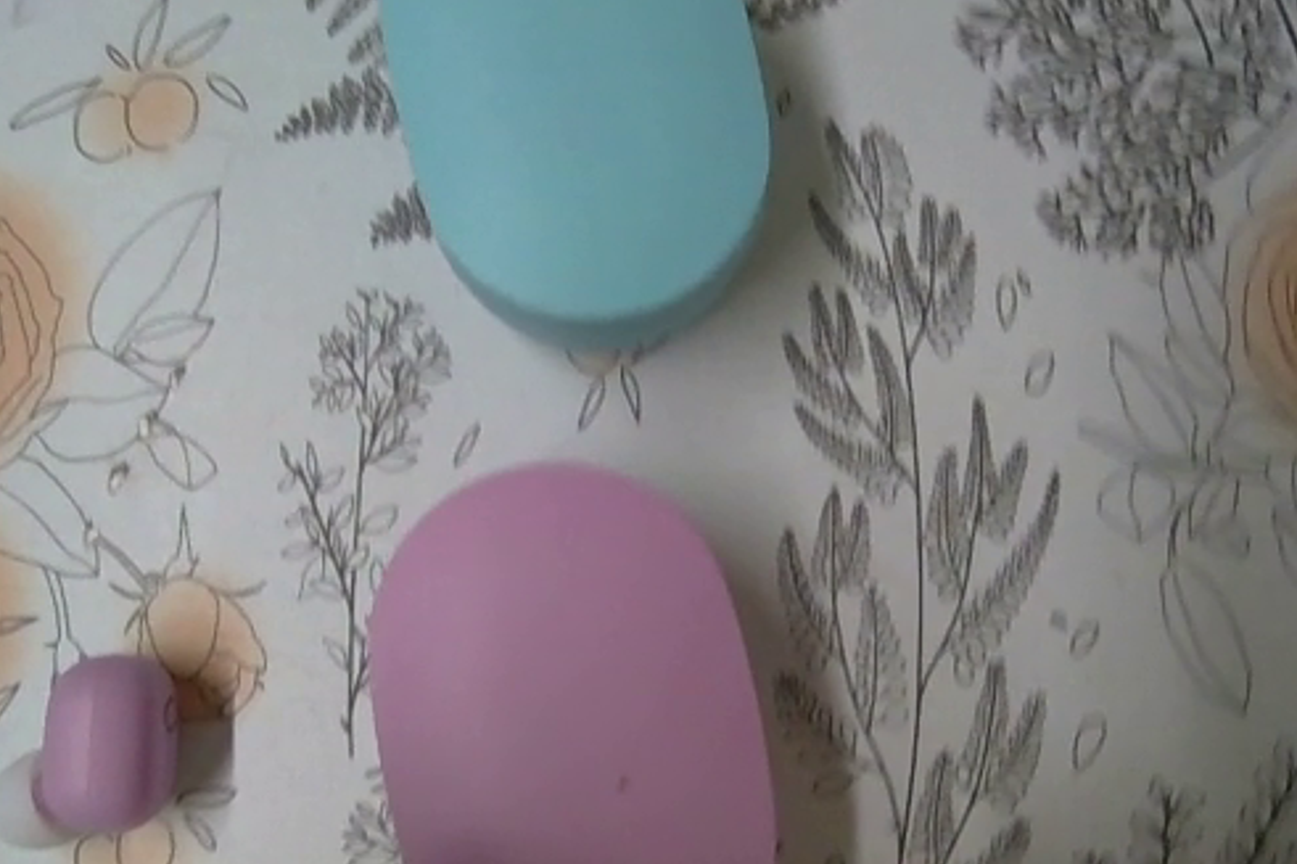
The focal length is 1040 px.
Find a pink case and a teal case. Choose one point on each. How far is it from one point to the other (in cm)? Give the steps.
Pink case: pixel (569, 735), depth ~ 10.7 cm
Teal case: pixel (574, 101), depth ~ 11.2 cm
Offset in the image plane ~ 6.8 cm
Depth offset = 11.2 - 10.7 = 0.5 cm
Straight-line distance = sqrt(offset in the image plane**2 + depth offset**2) = sqrt(6.8**2 + 0.5**2) = 6.8 cm
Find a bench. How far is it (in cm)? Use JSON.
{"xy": [1023, 299], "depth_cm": 13.5}
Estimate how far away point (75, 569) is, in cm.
13.5
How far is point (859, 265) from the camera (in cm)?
13.5
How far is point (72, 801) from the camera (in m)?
0.120
